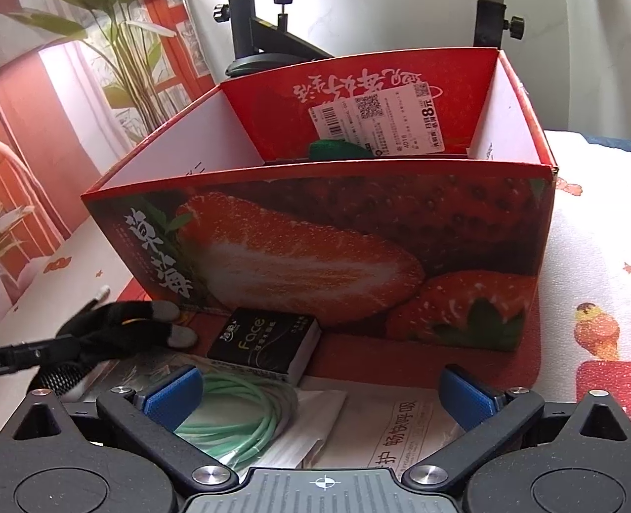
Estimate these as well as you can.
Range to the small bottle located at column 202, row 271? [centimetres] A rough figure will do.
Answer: not in the image
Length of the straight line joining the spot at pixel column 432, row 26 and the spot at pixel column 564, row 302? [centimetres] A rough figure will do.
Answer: 95
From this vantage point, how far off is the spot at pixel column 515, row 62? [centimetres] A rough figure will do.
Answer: 83
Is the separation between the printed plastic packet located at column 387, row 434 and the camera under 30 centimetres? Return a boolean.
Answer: true
